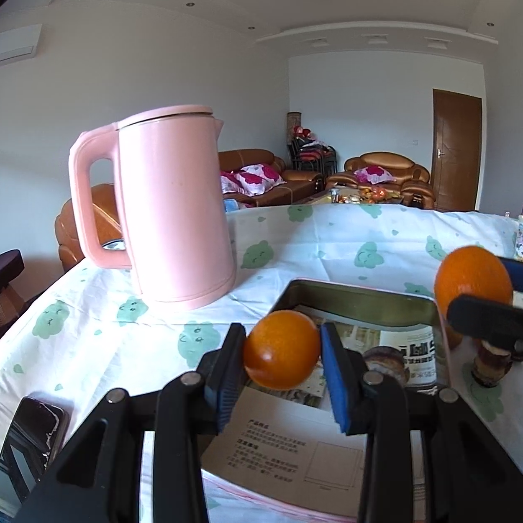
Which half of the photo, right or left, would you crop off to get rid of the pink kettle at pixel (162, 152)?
left

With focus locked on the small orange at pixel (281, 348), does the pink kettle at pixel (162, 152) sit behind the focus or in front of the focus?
behind the focus

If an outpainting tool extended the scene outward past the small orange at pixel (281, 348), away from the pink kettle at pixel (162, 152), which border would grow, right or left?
right

